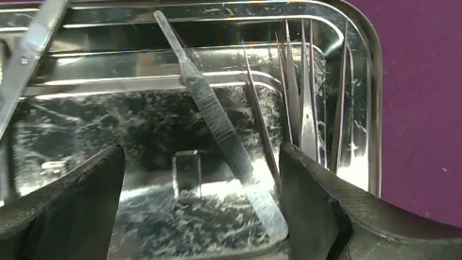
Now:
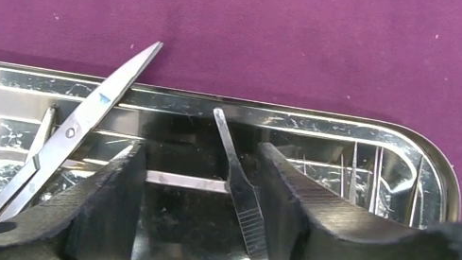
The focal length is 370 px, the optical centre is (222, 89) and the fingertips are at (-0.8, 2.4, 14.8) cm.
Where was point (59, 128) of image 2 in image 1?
[11, 60]
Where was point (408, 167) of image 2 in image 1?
[335, 32]
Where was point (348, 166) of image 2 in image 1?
[284, 42]
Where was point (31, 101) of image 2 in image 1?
out of view
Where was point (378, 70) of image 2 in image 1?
out of view
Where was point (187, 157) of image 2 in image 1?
[140, 61]
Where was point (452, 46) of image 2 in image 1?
out of view
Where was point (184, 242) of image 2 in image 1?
[154, 136]
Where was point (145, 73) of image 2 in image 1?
out of view
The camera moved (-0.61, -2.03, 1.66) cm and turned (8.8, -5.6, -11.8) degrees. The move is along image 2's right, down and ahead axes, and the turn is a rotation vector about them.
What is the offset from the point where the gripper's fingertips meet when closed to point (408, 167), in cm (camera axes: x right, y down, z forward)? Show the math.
Same point in image 1: (335, 32)
Lens distortion: small
Without the rotation = (335, 32) rotated by (-8.8, 5.6, 11.8) degrees = (379, 117)
Disparity in y = 117 - 167 = -50 px
Pixels from centre = 117 - 89 = 28 px
Depth = (focal length * move down - pixels from centre * move ahead) / disparity = (370 * (-2.03) - 28 * 1.66) / (-50) = (-751.1 - 46.48) / (-50) = -797.58 / (-50) = 16.0 cm
Right of the camera = (x - centre x) * depth / focal length = (408 - 222) * 16.0 / 370 = 8.0 cm
Down from the camera = (y - centre y) * depth / focal length = (167 - 89) * 16.0 / 370 = 3.4 cm
From the fingertips = (right, down, depth) - fingertips = (8.0, 3.4, 16.0) - (-0.8, 2.4, 14.8) = (8.8, 1.0, 1.2) cm
Between the fingers? no
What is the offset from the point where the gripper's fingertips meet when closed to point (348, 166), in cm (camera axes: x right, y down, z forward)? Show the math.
Same point in image 1: (284, 42)
Lens distortion: small
Without the rotation = (284, 42) rotated by (-8.8, 5.6, 11.8) degrees = (324, 116)
Disparity in y = 116 - 166 = -50 px
Pixels from centre = 116 - 89 = 27 px
Depth = (focal length * move down - pixels from centre * move ahead) / disparity = (370 * (-2.03) - 27 * 1.66) / (-50) = (-751.1 - 44.82) / (-50) = -795.92 / (-50) = 15.9 cm
Right of the camera = (x - centre x) * depth / focal length = (348 - 222) * 15.9 / 370 = 5.4 cm
Down from the camera = (y - centre y) * depth / focal length = (166 - 89) * 15.9 / 370 = 3.3 cm
From the fingertips = (right, down, depth) - fingertips = (5.4, 3.3, 15.9) - (-0.8, 2.4, 14.8) = (6.2, 0.9, 1.1) cm
Between the fingers? no
